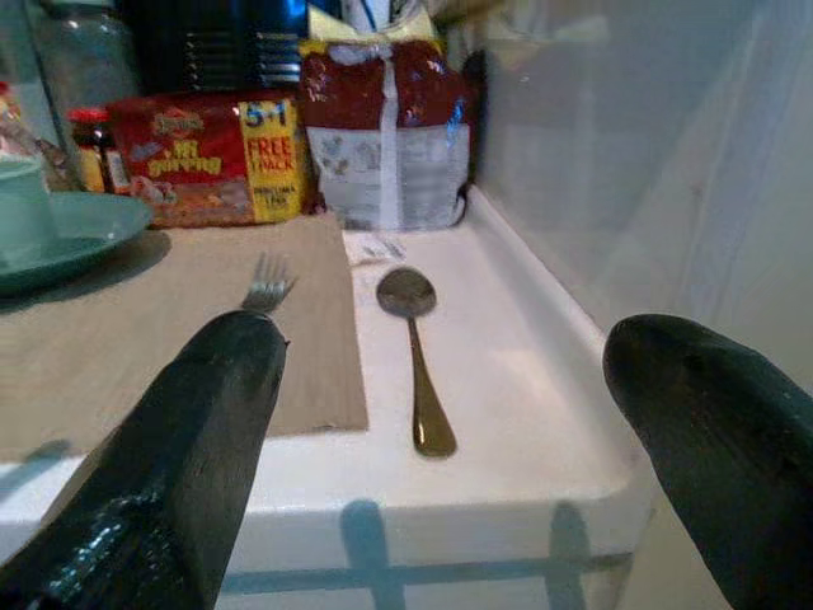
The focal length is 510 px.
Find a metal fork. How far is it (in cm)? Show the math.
Pixel: (272, 282)
Edges: (253, 279), (288, 292)
Size in pixels = √((288 - 253)² + (292 - 279)²) = 37 px
True size ≈ 2.8 cm
Depth = focal length × true size / size in pixels = 510 × 2.8 / 37 = 38.6 cm
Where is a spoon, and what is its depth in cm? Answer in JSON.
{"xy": [404, 292], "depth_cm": 36.1}
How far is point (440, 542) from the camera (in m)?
0.207
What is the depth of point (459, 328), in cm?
32.6
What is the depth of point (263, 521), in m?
0.199
